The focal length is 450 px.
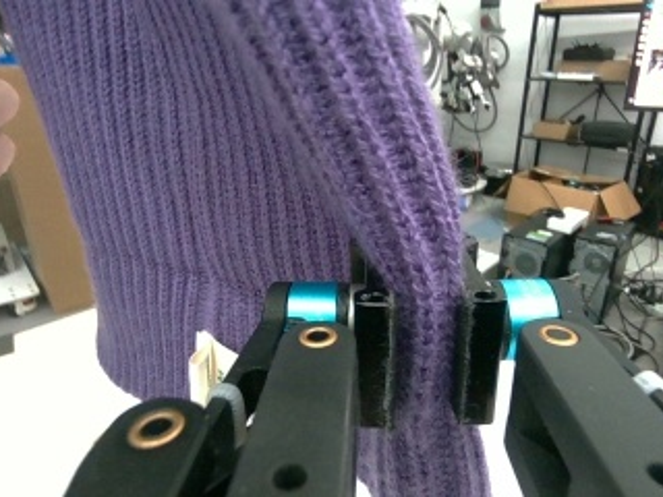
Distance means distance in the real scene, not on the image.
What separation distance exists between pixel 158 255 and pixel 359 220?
9.7cm

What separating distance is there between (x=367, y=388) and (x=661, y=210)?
115.66 inches

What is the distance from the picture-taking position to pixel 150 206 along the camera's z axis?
0.477 feet

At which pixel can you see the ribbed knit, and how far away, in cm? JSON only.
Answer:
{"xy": [235, 156], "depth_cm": 11.8}

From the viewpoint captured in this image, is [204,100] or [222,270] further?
[222,270]

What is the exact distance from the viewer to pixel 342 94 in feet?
0.253

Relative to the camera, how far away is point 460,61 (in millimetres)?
2936

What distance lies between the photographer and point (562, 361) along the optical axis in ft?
0.209

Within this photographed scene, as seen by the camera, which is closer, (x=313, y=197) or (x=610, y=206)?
(x=313, y=197)

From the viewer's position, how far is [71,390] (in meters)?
0.545

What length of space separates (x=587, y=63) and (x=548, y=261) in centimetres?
184.4

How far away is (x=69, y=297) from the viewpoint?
7.240 ft

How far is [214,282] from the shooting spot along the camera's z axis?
5.98 inches

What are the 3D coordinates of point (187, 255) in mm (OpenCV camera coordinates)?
(-47, 2, 152)

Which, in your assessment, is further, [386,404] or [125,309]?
[125,309]

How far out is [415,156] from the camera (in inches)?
3.14

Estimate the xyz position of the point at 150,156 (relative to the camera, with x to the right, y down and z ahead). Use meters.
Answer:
(-0.052, -0.027, 0.134)

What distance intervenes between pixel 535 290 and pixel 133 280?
139mm
